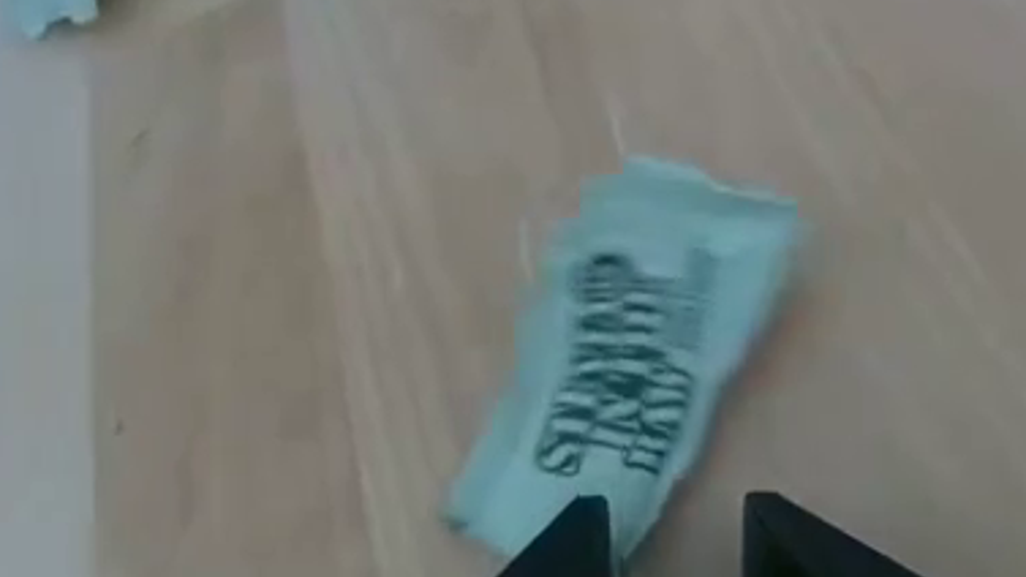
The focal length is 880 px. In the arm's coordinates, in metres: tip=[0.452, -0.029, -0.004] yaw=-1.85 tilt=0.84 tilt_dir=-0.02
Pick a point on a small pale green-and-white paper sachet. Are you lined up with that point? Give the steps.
Small pale green-and-white paper sachet: pixel (635, 357)
Going straight down, the gripper lands at: (674, 531)
Offset right in the picture ≈ -0.003 m
Offset up in the picture ≈ 0.022 m
Picture right, in the arm's axes = (cos(yaw), sin(yaw)) = (cos(-1.85), sin(-1.85)) = (-0.276, -0.961)
Picture up, in the arm's axes = (-sin(yaw), cos(yaw)) = (0.961, -0.276)
Move = offset right × picture right + offset up × picture up = -0.003 × (-0.276, -0.961) + 0.022 × (0.961, -0.276) = (0.022, -0.003) m
Target = tip + move = (0.452, -0.029) + (0.022, -0.003) = (0.474, -0.032) m
Distance to move = √(0.022² + (-0.003)²) = 0.022 m
Lined up (within 0.02 m)? 0.022 ≥ 0.02, so no
